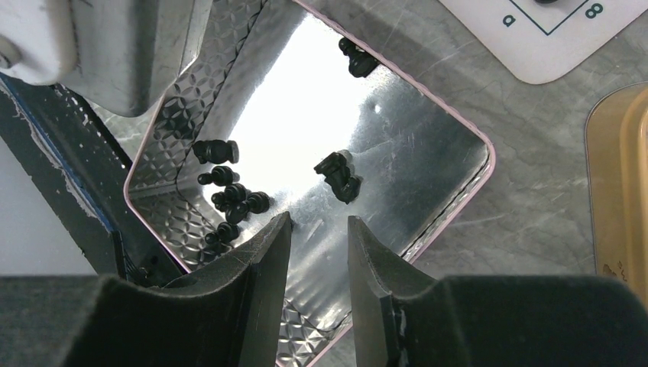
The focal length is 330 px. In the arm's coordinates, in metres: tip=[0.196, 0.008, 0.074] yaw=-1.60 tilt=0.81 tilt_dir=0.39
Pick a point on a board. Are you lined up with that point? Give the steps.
Board: pixel (541, 37)
Spot straight below the gripper: (362, 197)
Offset right in the image ≈ 0.091 m
Offset up in the image ≈ 0.087 m
Image right, in the arm's axes = (cos(yaw), sin(yaw)) = (cos(-1.60), sin(-1.60)) = (-0.029, -1.000)
Image up, in the arm's axes = (-sin(yaw), cos(yaw)) = (1.000, -0.029)
Move = offset right * image right + offset up * image up = 0.091 * (-0.029, -1.000) + 0.087 * (1.000, -0.029) = (0.084, -0.094) m
Goal = tip + move = (0.196, 0.008) + (0.084, -0.094) = (0.280, -0.086) m
Distance to move = sqrt(0.084^2 + (-0.094)^2) = 0.126 m
Lined up (within 0.02 m)? 0.126 >= 0.02, so no
